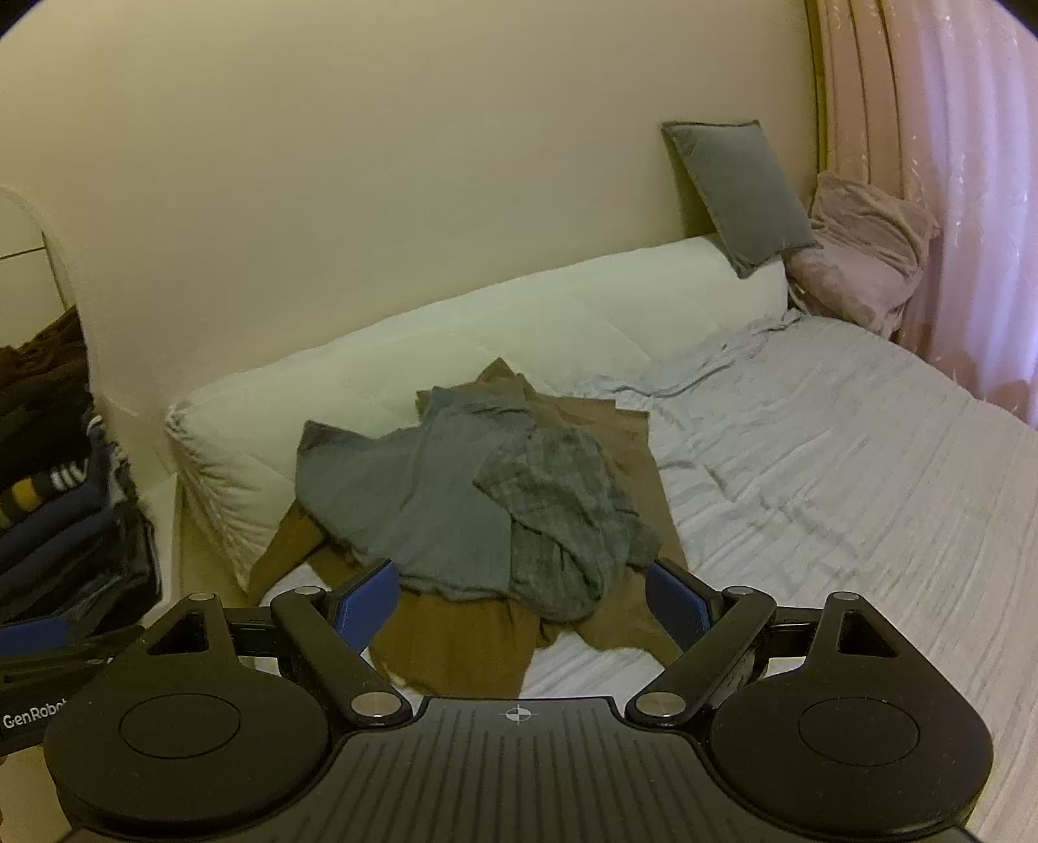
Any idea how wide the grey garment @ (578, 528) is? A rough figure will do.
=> 13 centimeters
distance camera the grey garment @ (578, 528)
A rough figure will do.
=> 49 centimeters
